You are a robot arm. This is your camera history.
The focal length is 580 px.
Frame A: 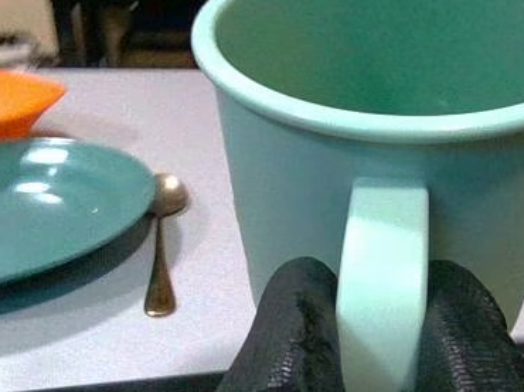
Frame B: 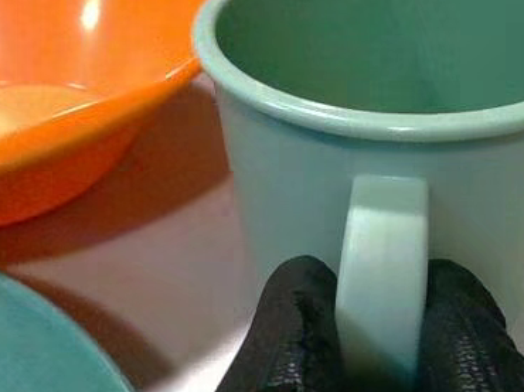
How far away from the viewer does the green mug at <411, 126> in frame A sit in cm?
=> Approx. 8.1 cm.
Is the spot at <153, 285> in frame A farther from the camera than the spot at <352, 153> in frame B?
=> Yes.
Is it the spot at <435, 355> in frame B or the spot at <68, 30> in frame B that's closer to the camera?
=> The spot at <435, 355> in frame B.
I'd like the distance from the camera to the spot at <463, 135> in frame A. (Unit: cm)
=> Approx. 8.1 cm.
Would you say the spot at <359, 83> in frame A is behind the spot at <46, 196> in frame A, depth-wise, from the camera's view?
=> No.
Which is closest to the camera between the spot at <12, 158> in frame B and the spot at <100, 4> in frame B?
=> The spot at <12, 158> in frame B.
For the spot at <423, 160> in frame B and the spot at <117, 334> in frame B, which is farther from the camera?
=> The spot at <117, 334> in frame B.
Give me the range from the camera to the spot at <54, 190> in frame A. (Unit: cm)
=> Approx. 47.7 cm.
